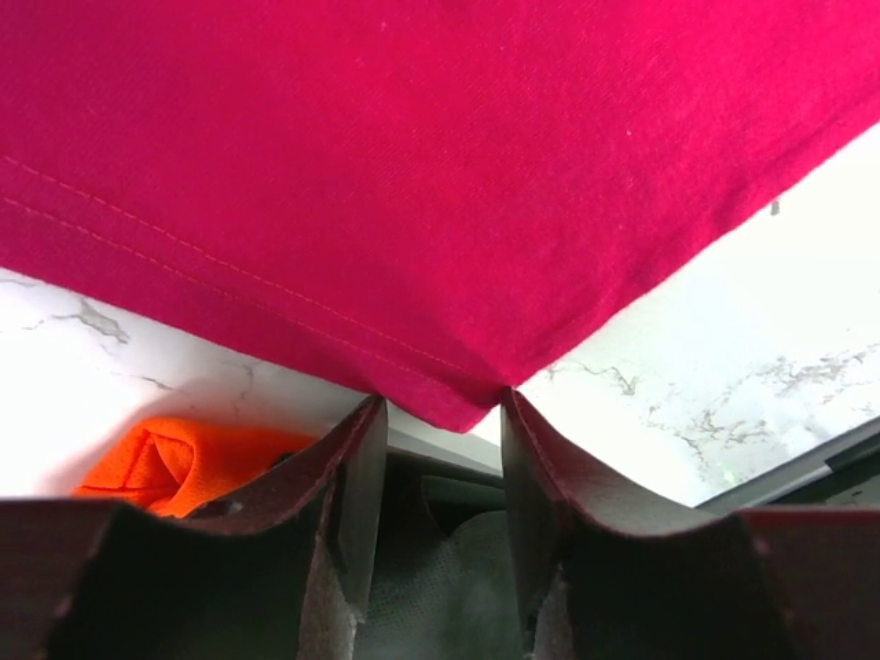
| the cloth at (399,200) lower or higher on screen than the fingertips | Higher |
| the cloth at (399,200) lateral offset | Left: 0.007 meters |
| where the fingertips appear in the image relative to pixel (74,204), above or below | Below |
